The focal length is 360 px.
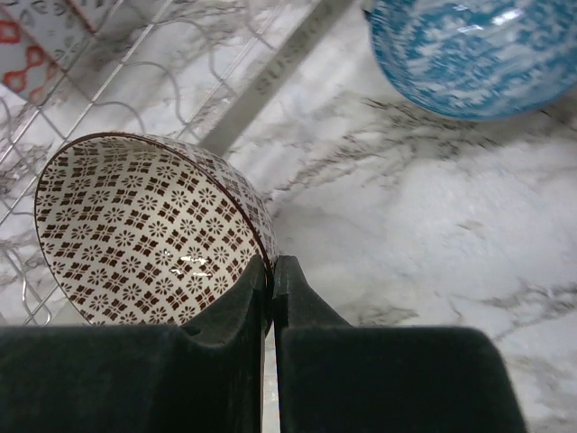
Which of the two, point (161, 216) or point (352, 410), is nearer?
point (352, 410)

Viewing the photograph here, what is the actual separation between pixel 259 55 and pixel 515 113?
0.634 ft

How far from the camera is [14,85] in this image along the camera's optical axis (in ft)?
0.81

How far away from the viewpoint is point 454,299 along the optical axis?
0.23 meters

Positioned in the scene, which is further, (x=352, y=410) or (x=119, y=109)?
(x=119, y=109)

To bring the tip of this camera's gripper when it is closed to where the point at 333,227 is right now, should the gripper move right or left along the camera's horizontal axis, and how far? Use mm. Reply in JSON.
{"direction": "right", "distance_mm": 38}

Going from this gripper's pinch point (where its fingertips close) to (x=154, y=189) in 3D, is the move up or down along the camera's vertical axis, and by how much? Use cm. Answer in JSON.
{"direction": "up", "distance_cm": 3.1}

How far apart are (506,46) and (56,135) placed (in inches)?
15.25

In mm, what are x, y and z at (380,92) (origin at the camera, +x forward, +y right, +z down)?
(255, 65, -90)

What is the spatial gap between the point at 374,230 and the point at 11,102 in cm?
39.3

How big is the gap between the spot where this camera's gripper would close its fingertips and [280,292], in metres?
0.05

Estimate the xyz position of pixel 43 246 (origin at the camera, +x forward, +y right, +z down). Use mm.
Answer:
(158, -111, 13)

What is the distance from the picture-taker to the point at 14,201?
0.35 metres

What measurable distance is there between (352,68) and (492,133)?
10.7cm

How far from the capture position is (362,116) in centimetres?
25.7

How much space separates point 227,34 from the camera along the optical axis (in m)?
0.30

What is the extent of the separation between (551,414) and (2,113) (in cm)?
53.7

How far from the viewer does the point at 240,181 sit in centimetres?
14.1

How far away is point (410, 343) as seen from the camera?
33 mm

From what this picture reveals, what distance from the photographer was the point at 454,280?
0.754 feet

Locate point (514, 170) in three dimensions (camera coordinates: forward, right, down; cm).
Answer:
(22.5, 14.3, -3.0)

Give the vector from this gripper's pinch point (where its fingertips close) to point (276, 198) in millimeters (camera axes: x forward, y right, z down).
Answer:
(122, -4, -33)

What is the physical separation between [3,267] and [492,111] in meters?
0.44

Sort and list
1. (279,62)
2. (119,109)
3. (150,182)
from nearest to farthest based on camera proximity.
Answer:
(150,182) → (279,62) → (119,109)

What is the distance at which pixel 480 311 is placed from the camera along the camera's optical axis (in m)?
0.22

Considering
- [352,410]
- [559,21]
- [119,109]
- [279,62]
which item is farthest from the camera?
[119,109]
